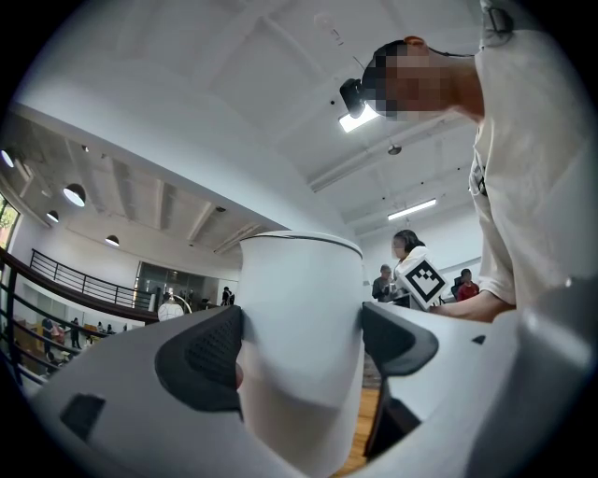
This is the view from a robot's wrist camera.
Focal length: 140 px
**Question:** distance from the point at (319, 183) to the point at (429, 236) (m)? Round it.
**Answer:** 3.6m

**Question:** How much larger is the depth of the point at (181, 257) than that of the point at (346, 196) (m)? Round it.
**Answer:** 1.4m

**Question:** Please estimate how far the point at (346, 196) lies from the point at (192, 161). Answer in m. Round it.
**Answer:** 3.3m

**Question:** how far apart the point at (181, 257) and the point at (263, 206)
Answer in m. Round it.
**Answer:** 5.6m

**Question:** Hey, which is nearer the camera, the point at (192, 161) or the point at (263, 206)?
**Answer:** the point at (192, 161)

